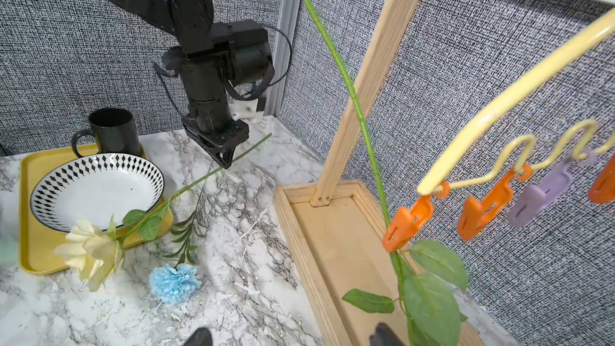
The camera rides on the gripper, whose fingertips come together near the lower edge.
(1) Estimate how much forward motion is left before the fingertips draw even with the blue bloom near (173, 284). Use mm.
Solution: 216
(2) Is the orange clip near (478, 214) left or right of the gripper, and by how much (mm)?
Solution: right: 150
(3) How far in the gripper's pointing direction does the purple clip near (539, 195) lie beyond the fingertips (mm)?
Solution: 119
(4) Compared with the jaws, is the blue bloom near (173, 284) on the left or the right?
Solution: left
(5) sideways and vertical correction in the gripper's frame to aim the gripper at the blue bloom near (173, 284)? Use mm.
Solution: left: 180; down: 178
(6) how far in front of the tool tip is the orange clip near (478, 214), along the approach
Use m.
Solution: 0.114
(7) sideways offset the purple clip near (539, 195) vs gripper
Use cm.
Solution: right: 19.9
